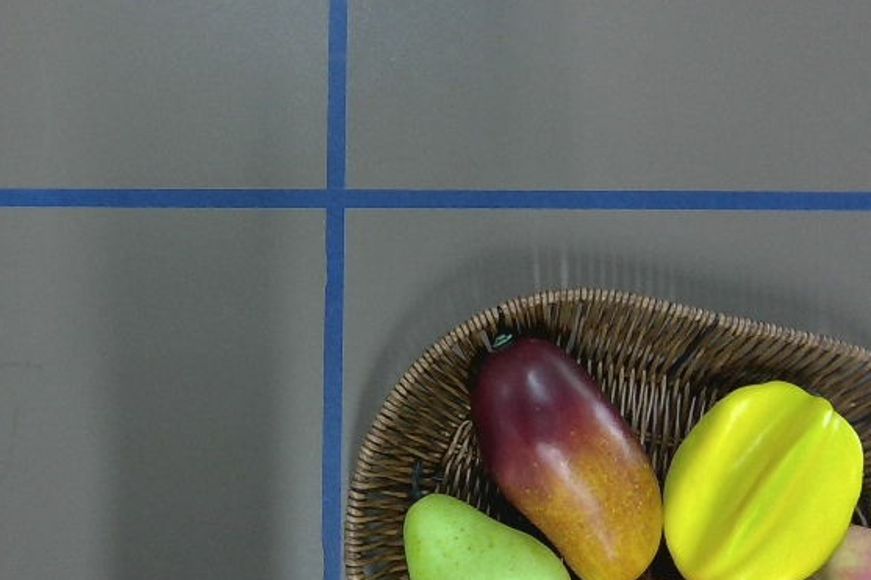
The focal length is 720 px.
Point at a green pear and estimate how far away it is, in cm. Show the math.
Location: (474, 566)
Edge pixels: (405, 557), (557, 557)
Span in the image = 557 - 405 = 152 px
True span: about 6.9 cm
Depth = focal length * true span / span in the image = 720 * 6.9 / 152 = 32.7 cm
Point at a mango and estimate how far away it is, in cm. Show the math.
Location: (568, 465)
Edge pixels: (486, 358), (648, 566)
Span in the image = sqrt((648 - 486)^2 + (566 - 358)^2) = 264 px
True span: about 11.6 cm
Depth = focal length * true span / span in the image = 720 * 11.6 / 264 = 31.6 cm
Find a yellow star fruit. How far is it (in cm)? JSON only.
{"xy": [762, 488], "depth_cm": 31.6}
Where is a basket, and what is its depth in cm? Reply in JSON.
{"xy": [605, 315], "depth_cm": 35.1}
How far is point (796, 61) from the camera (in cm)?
39.6
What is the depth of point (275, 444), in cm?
38.2
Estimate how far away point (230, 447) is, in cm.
38.2
